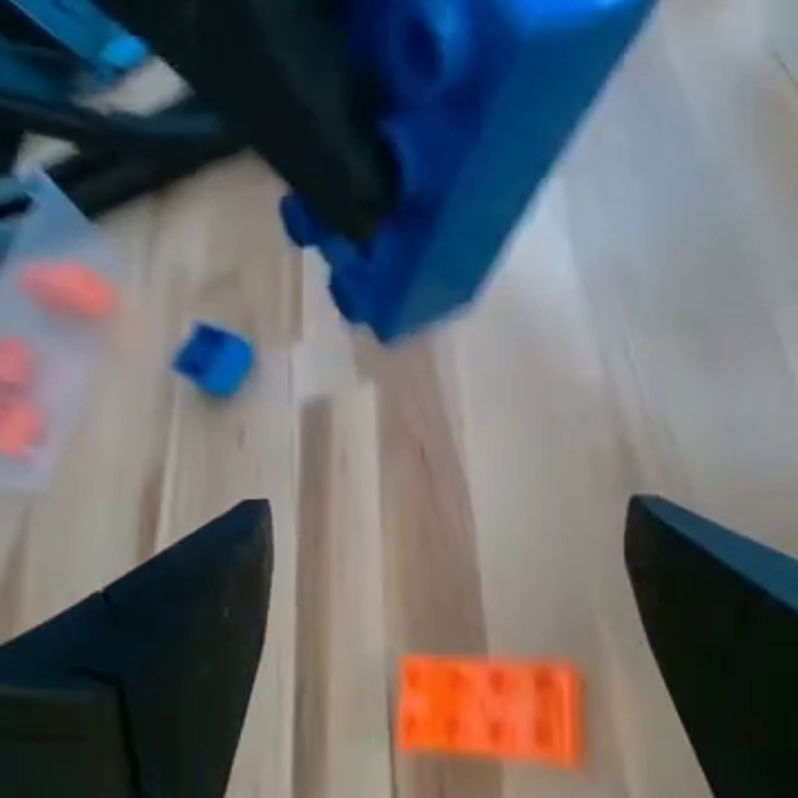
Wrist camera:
The picture puts the red-orange block seen at (x=487, y=709) at a depth of 10 inches.
